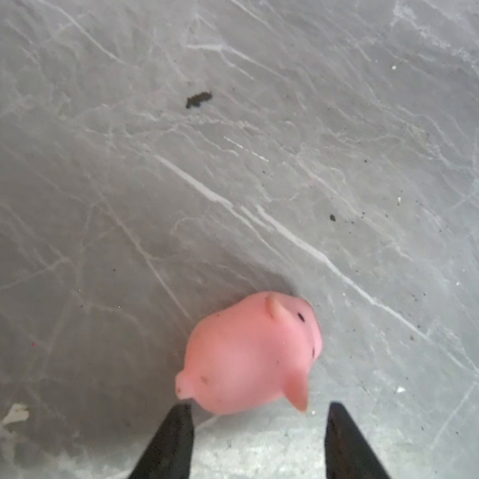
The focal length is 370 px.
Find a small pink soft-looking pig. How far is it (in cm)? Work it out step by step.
Pixel: (254, 346)
Edge pixels: (189, 339), (310, 369)
Size in pixels = √((310 − 189)² + (369 − 339)²) = 125 px
Physical size ≈ 3.8 cm
Depth = focal length × physical size ÷ size in pixels = 370 × 3.8 ÷ 125 = 11.2 cm
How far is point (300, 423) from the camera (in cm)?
13.5
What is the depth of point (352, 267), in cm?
14.3
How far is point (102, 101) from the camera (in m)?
0.13
